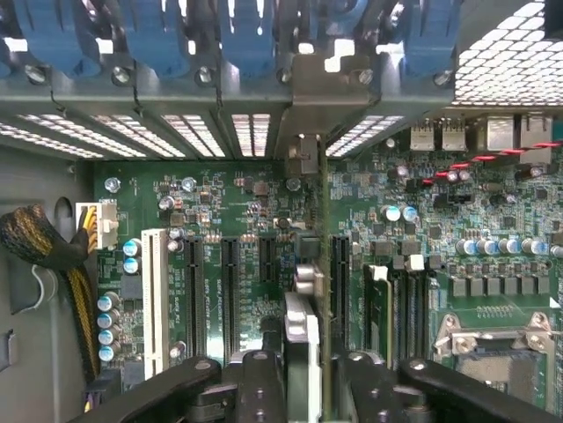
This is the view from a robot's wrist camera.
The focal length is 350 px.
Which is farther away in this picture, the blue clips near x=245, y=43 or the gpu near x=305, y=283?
Probably the gpu.
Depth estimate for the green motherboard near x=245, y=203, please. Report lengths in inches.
Its depth is about 7.7 inches.
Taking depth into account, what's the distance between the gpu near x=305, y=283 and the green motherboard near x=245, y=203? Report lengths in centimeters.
Looks like 7.0 centimeters.
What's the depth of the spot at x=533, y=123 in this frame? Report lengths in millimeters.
About 174 millimeters.
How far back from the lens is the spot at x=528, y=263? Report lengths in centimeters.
It's 20.6 centimeters away.
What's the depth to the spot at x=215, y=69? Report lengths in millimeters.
Maybe 86 millimeters.
